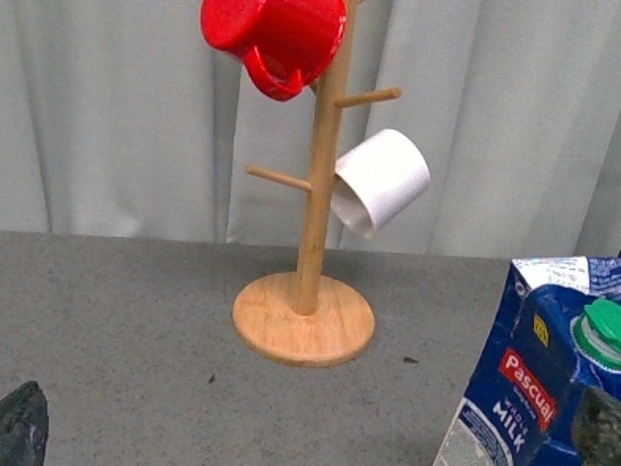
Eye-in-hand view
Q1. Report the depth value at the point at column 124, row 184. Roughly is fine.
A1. 65 cm

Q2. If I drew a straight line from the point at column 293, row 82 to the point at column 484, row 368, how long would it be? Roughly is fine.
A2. 21 cm

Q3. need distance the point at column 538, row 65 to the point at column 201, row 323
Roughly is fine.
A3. 39 cm

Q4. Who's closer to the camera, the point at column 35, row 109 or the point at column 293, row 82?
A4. The point at column 293, row 82

